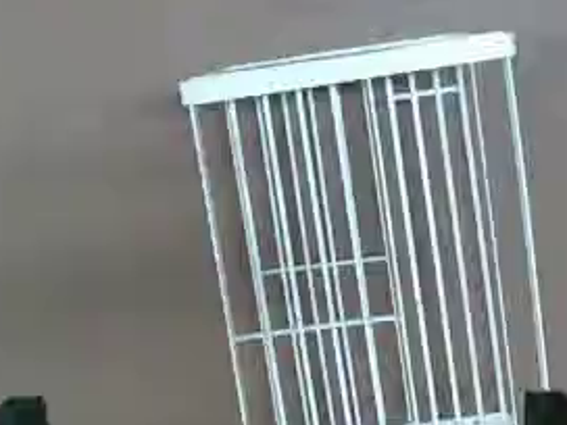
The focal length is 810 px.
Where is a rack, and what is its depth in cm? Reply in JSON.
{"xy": [365, 319], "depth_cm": 53.2}
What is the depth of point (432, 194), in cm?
60.9
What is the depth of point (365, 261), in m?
0.613
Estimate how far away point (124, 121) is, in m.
0.603
